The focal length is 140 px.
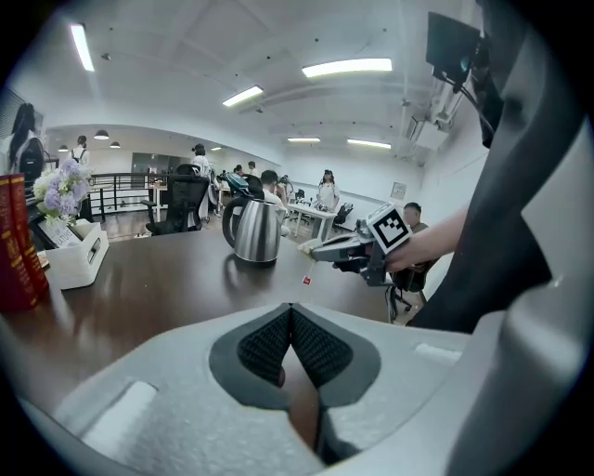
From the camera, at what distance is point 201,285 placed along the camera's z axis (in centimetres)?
29.7

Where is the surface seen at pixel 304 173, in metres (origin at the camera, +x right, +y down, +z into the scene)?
(0.431, -2.540, 5.428)

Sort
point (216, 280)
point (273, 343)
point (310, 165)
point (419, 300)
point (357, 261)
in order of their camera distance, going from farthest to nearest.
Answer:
point (310, 165) > point (419, 300) > point (216, 280) > point (357, 261) > point (273, 343)

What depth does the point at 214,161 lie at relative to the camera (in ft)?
13.498

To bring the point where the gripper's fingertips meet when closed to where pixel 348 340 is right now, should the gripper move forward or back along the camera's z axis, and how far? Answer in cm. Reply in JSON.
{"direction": "back", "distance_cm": 4.9}

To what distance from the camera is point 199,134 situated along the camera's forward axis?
2974 millimetres

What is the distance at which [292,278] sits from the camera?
1.383 feet

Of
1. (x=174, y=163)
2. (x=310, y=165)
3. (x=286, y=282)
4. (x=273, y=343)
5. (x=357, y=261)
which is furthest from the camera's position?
(x=310, y=165)

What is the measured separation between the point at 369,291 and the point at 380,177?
5.140m

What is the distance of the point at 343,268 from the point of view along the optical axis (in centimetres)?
31.1

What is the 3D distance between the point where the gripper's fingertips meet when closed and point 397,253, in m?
0.218

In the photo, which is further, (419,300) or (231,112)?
(231,112)

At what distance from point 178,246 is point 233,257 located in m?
0.218

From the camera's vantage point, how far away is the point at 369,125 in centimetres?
306.3

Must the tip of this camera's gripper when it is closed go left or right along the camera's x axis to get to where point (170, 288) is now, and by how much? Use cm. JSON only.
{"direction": "left", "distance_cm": 29.7}

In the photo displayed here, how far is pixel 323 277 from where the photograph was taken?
462 millimetres

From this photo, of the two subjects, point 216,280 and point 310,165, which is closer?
point 216,280

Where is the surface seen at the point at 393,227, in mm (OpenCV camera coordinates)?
(172, -14, 213)

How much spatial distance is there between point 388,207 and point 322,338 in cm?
23.2

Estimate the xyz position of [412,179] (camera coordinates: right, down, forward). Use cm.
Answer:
(394.7, -186.4, 368.6)

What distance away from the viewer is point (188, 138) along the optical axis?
3.112m

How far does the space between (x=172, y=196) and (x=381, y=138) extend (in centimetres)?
514.2

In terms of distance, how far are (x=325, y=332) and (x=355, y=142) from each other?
193.44 inches

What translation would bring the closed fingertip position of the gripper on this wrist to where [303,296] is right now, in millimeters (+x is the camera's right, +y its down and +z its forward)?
(17, 106, 243)

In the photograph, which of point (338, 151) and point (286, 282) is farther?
point (338, 151)

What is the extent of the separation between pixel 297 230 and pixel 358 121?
3.501 metres

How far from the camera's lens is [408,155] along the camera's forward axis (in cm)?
345.4
